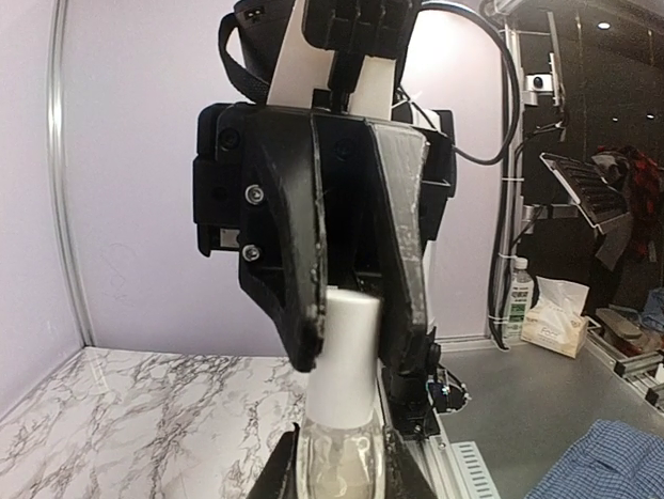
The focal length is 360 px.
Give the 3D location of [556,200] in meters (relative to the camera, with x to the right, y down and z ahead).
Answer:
(0.505, -0.114, 0.699)

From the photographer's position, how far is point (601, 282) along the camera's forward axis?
1119 millimetres

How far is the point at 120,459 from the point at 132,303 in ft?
1.43

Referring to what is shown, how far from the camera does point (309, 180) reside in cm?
8.8

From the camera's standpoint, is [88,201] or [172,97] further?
[88,201]

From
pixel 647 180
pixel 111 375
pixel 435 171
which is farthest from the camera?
pixel 647 180

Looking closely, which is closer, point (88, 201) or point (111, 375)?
point (111, 375)

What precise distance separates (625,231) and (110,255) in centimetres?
165.7

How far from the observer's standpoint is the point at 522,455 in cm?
40.9

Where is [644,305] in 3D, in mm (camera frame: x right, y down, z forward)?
(1352, 231, 1140)

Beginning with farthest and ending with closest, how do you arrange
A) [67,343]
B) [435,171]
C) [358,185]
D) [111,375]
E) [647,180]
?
[647,180]
[67,343]
[111,375]
[435,171]
[358,185]

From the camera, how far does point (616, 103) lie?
1943 mm

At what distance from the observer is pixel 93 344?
791 millimetres

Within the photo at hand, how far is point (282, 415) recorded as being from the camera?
54.0 cm

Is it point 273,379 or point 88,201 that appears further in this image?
point 88,201

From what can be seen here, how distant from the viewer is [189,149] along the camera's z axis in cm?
68.8

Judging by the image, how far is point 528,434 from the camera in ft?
1.47

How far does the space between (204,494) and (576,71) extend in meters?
2.92

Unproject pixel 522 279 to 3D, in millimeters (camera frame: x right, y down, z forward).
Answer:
(424, 65, 725)

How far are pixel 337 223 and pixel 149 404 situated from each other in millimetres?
615

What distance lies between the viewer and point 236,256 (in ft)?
2.42

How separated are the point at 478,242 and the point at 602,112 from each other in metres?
2.27

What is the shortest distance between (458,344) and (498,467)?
36.4 cm
